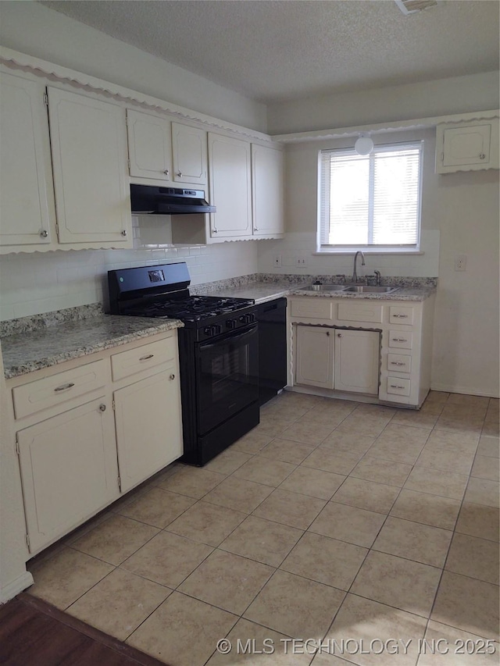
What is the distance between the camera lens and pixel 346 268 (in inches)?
186

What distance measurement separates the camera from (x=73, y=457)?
2344 millimetres

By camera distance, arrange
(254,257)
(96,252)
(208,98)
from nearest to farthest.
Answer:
(96,252)
(208,98)
(254,257)

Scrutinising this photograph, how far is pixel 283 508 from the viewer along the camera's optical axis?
2727 millimetres

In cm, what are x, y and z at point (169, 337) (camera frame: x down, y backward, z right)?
(3, -296, -47)

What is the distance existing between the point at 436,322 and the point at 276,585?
2.98 m

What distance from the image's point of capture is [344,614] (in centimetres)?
198

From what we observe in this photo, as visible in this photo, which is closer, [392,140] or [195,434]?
[195,434]

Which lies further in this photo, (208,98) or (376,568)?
(208,98)

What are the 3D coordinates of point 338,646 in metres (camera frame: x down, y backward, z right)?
(1.13, -1.84, 0.32)

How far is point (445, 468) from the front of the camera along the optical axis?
10.3ft

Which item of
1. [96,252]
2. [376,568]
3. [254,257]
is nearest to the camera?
[376,568]

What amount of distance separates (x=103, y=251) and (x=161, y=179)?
59 cm

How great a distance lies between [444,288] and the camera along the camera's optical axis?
4.36m

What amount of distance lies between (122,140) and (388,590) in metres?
2.65

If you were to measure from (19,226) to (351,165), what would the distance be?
3.19 meters

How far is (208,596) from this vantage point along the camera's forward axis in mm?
2096

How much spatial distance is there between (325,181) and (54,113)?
286cm

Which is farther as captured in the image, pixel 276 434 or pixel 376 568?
pixel 276 434

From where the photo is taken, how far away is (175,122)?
332cm

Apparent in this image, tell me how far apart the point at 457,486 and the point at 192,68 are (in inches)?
131

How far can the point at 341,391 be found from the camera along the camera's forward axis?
14.4ft

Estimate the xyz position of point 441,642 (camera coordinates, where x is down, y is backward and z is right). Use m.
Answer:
(1.12, -1.84, 0.69)
